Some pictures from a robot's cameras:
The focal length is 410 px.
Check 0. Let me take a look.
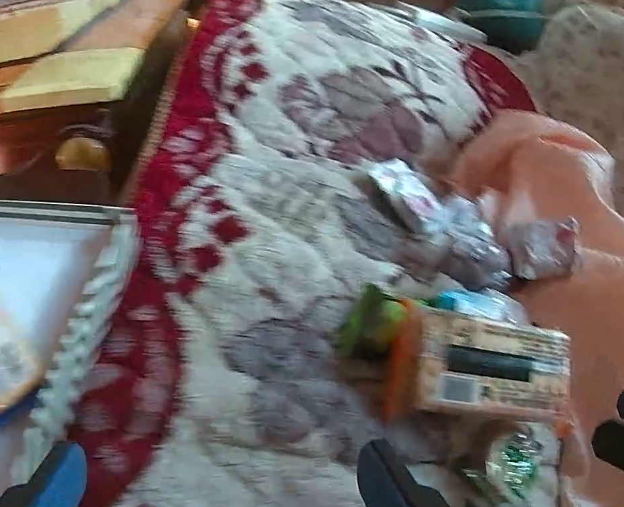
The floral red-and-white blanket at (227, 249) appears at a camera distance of 294 mm.
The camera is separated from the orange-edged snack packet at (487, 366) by 213 mm.
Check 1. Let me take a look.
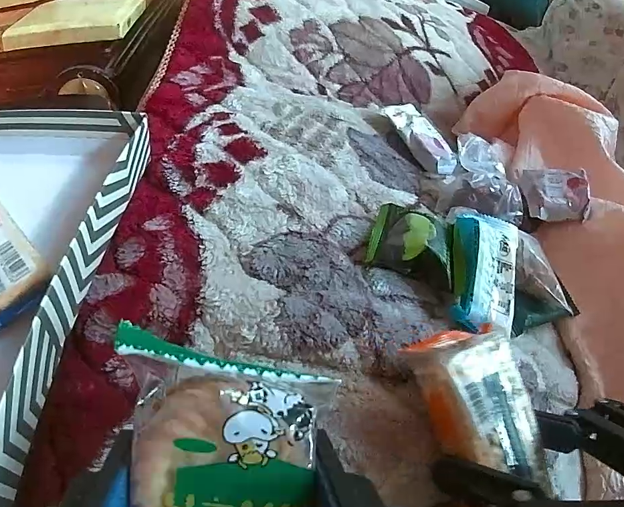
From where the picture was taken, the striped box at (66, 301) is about 147 mm away.
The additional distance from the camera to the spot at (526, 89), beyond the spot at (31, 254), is 251 mm.
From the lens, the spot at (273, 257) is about 232 mm away.
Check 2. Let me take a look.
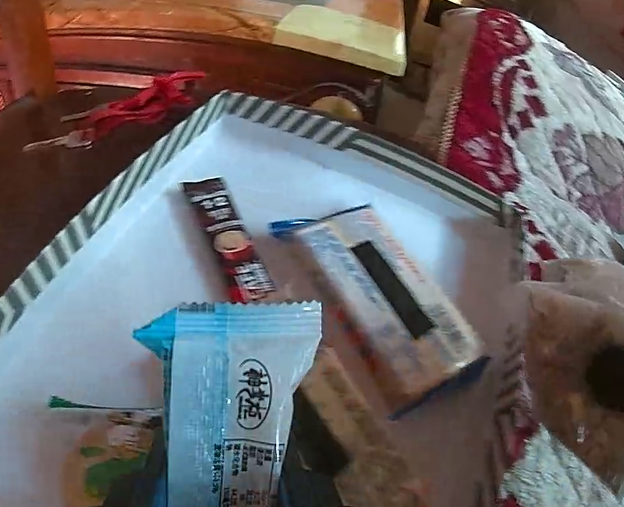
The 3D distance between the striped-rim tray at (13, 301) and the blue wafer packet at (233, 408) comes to 125 mm.
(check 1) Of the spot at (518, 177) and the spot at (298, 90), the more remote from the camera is the spot at (298, 90).
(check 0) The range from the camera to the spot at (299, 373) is 232 mm.
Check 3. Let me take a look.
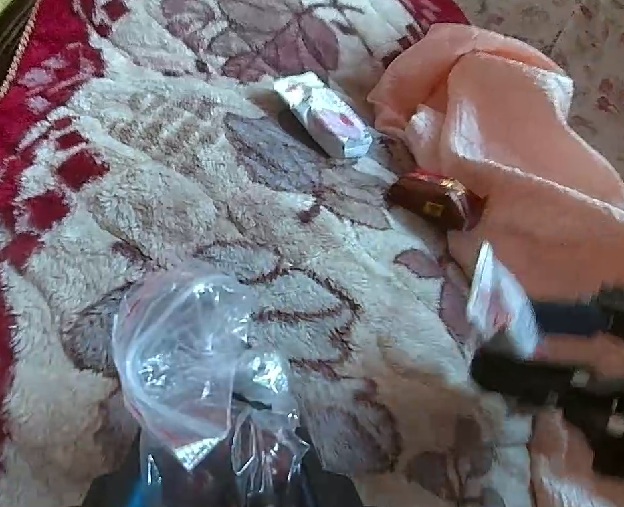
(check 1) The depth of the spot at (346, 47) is 433 mm.
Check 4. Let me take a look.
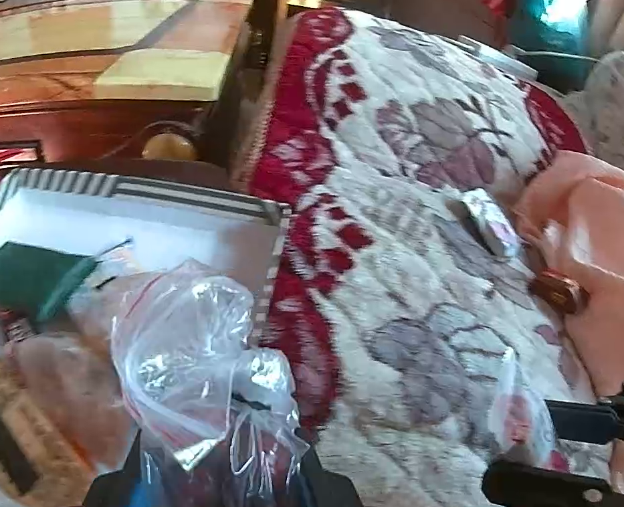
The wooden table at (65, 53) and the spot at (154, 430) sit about 699 mm from each other.
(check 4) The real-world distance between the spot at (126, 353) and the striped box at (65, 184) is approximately 251 mm.
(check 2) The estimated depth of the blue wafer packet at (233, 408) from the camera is 90 mm.
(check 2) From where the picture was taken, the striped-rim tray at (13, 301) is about 144 mm away.
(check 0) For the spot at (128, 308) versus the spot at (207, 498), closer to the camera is the spot at (207, 498).
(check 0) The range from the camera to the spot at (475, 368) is 212 mm.
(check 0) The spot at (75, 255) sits 244 mm from the camera.
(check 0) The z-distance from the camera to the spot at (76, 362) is 174 mm.
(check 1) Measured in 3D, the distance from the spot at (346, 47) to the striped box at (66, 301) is 412 mm.
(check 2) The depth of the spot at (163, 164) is 235 mm.
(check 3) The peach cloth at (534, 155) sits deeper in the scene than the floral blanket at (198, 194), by 72 mm.
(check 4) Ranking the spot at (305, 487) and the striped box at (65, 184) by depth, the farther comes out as the striped box at (65, 184).
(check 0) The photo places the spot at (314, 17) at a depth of 503 mm.
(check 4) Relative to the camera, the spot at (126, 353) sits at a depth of 84 mm.
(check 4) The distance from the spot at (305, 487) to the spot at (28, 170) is 312 mm.
